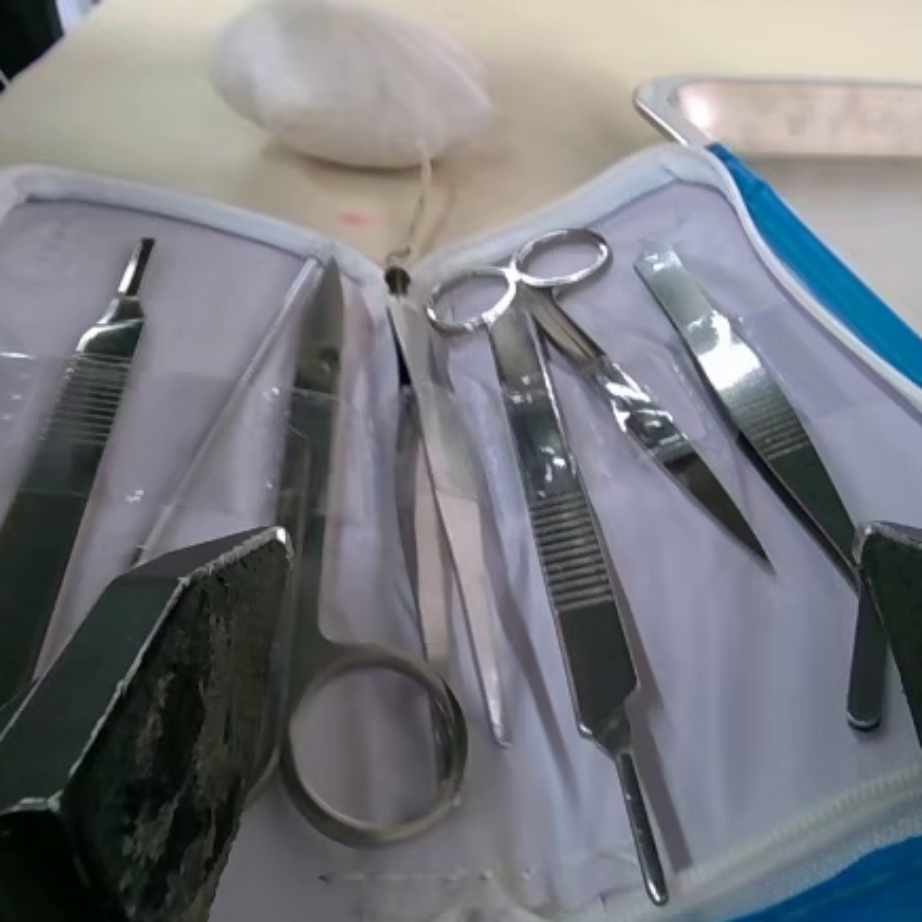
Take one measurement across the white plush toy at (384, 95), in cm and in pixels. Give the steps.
Physical span ≈ 8.3 cm
Opposite edges: (222, 38), (479, 129)
Span in the image = √((479 - 222)² + (129 - 38)²) = 273 px
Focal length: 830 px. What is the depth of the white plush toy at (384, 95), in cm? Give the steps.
Depth = focal length × physical span / span in the image = 830 × 8.3 / 273 = 25.2 cm
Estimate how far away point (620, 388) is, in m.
0.167
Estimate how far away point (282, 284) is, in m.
0.190
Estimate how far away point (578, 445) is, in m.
0.158
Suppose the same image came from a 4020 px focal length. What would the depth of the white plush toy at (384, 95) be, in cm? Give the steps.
Depth = focal length × physical span / span in the image = 4020 × 8.3 / 273 = 122.2 cm
